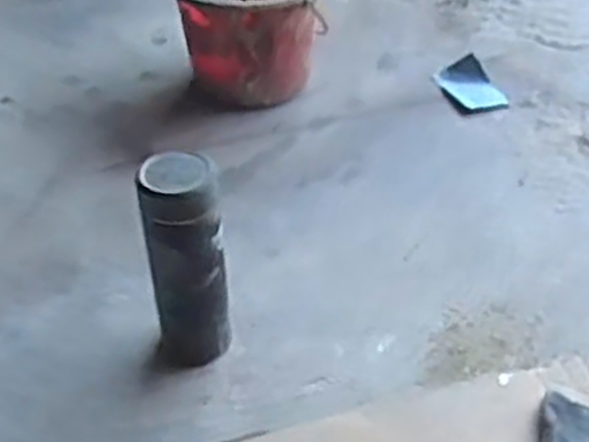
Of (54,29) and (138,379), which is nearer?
(138,379)

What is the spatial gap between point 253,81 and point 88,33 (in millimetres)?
313

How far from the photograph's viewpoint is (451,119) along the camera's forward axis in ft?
3.806

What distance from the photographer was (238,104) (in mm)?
1183

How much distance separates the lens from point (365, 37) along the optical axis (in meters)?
1.313

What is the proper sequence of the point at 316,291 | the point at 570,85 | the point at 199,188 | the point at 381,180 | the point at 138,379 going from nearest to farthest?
the point at 199,188 < the point at 138,379 < the point at 316,291 < the point at 381,180 < the point at 570,85

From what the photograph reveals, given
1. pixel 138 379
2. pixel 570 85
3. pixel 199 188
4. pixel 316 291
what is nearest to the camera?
pixel 199 188

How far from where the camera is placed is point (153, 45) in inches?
51.08

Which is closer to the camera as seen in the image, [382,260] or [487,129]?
[382,260]

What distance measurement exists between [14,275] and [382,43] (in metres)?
0.629

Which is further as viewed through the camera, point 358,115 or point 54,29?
point 54,29

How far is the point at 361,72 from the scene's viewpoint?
4.042ft

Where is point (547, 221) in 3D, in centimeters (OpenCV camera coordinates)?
(28.8, 0.0, 101.7)

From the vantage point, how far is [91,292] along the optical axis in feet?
3.032

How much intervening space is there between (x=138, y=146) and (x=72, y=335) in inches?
12.88

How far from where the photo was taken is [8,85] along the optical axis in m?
1.204

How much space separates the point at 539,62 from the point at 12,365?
2.657 feet

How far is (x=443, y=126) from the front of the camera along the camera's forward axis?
3.781 feet

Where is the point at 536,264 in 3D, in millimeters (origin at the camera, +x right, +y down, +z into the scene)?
(260, 46, 959)

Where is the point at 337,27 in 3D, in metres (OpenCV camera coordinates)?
(0.063, -0.284, 1.310)

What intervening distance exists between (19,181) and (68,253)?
0.158 m

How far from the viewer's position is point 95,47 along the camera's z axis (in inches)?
50.72

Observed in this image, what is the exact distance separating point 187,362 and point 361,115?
0.463 m
